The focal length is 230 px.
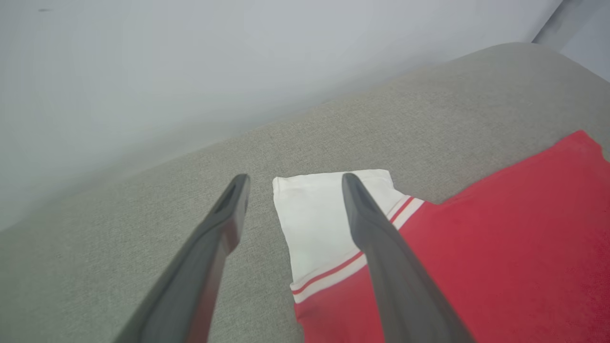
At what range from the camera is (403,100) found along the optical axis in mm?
380

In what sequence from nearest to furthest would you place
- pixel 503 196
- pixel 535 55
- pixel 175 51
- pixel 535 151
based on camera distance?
pixel 503 196 < pixel 535 151 < pixel 175 51 < pixel 535 55

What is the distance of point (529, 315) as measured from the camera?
197 mm

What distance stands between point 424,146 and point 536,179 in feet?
0.459

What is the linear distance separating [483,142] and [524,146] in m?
0.059

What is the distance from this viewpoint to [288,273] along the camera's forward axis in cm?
22.2

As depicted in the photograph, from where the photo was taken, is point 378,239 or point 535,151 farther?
point 535,151

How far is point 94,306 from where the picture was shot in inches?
8.20

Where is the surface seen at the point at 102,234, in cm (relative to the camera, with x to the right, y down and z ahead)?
(-23.0, 8.0, 25.4)

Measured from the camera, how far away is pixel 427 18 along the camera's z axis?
0.490 metres

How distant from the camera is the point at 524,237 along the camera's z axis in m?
0.237

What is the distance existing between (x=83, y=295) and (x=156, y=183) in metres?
0.136

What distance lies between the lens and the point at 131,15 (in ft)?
1.004

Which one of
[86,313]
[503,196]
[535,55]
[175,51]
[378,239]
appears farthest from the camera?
[535,55]

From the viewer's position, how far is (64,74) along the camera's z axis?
1.061 feet

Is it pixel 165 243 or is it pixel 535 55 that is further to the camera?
pixel 535 55

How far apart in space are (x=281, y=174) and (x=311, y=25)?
290 millimetres

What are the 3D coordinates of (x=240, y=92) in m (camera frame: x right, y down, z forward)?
(-0.127, -0.143, 0.461)

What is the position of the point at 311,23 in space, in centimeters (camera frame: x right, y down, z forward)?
(1.2, -25.2, 40.9)

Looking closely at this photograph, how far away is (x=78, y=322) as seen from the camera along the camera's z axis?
200mm

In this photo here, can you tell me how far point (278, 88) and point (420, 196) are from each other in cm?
34.9

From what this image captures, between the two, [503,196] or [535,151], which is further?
[535,151]

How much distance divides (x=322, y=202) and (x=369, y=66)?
0.404 meters
